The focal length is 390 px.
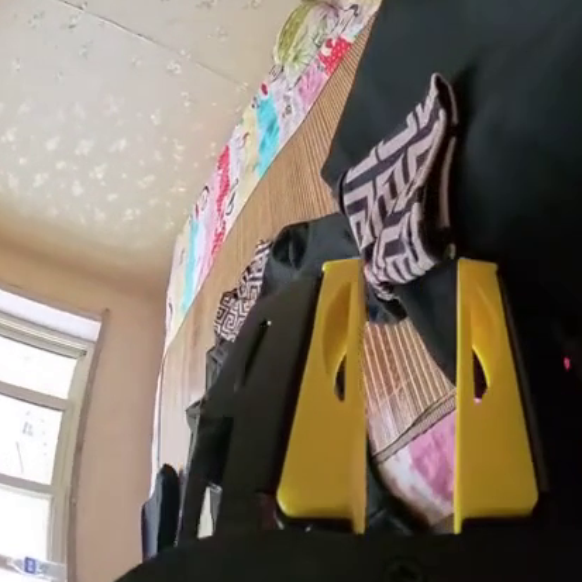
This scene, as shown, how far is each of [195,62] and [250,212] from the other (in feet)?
3.03

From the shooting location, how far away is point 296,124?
97.8cm

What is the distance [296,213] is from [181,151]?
125.0 cm

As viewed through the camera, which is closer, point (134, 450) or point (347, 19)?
point (347, 19)

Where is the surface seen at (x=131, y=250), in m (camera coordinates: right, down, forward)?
(-0.884, -0.211, 2.131)

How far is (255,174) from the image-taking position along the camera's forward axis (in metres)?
1.14

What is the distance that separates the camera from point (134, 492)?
5.271 ft

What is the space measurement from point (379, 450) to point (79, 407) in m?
1.83

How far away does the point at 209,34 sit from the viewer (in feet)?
4.68

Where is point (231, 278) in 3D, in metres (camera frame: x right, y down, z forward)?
(-0.152, -0.031, 1.015)

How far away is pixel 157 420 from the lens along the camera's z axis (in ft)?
4.72

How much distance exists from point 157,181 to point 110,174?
0.24 meters

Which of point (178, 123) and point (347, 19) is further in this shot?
point (178, 123)

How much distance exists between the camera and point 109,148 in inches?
68.32

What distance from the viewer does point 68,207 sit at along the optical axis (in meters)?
1.92

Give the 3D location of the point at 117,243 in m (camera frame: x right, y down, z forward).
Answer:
(-0.955, -0.245, 2.096)

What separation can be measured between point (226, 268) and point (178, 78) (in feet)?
3.27

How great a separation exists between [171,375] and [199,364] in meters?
0.35

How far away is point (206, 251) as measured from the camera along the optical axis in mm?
1427

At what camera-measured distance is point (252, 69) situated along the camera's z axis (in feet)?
5.04
